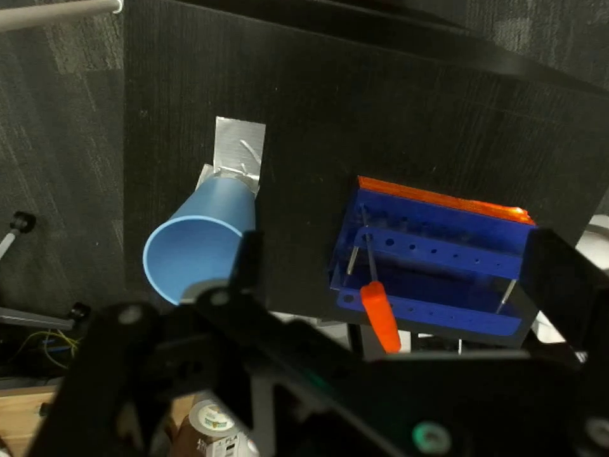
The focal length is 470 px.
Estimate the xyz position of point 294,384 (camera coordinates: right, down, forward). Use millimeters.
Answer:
(-2, 29, 86)

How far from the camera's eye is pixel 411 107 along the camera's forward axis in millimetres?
471

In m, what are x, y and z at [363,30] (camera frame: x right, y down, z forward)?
(0.064, -0.215, 0.503)

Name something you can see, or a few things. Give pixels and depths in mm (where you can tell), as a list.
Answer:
- screwdriver handle (381,317)
- cup (194,254): 443 mm

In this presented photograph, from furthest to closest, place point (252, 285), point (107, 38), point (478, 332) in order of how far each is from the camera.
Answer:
point (107, 38), point (478, 332), point (252, 285)

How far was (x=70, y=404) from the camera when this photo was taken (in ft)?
0.265

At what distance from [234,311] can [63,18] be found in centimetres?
111.3

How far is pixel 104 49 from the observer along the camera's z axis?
152.1 cm

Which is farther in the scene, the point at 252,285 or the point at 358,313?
the point at 358,313

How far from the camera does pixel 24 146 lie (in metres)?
1.687

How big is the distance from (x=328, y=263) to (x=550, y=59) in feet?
4.498

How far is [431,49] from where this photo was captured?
0.488 m

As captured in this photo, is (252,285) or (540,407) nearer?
(540,407)

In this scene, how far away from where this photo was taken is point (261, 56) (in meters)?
0.451

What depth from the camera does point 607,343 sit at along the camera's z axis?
8.7 centimetres

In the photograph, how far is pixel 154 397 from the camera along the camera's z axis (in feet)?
0.358

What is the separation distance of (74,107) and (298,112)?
1405 millimetres
